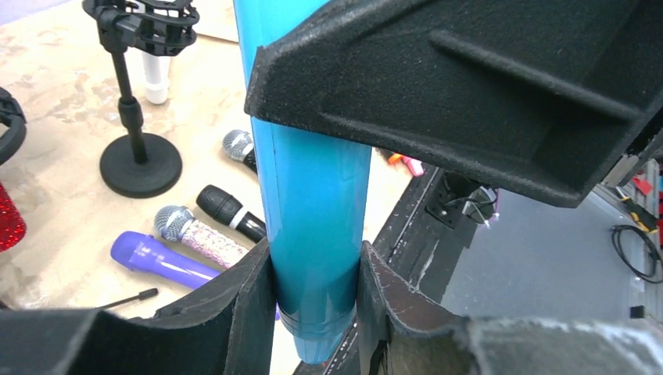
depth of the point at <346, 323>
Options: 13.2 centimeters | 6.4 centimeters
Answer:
13.2 centimeters
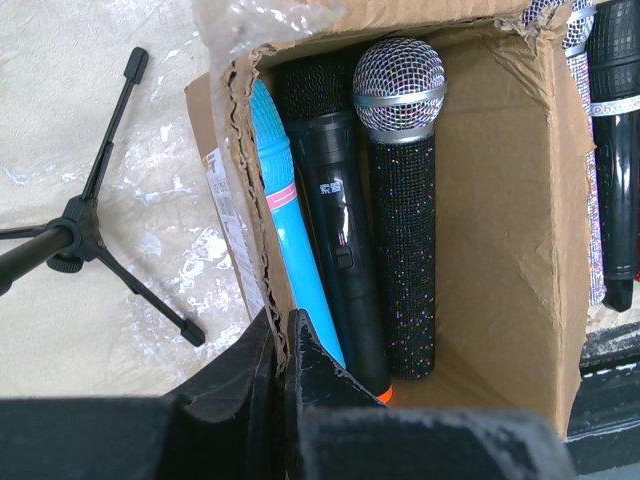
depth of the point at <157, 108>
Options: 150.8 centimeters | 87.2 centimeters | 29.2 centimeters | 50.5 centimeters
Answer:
29.2 centimeters
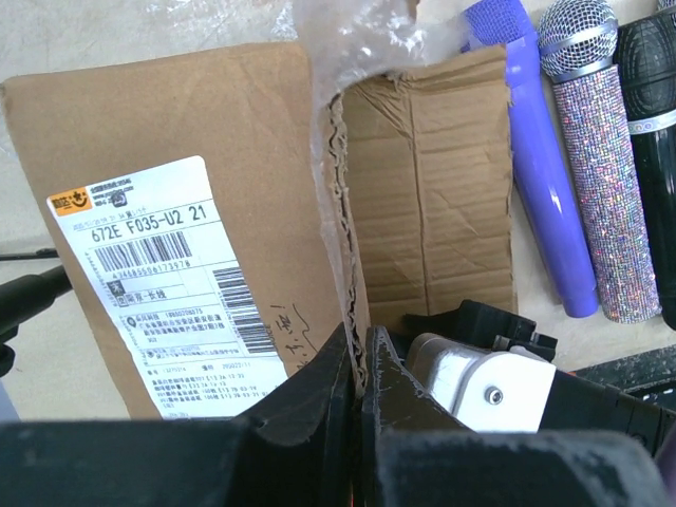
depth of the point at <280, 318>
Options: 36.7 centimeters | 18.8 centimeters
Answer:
18.8 centimeters
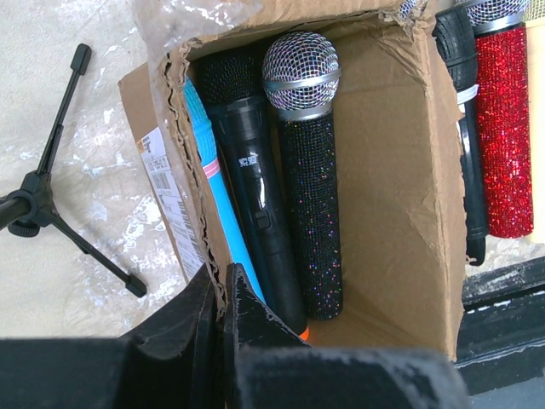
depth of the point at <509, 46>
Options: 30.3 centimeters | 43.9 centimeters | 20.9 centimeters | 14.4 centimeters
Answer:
30.3 centimeters
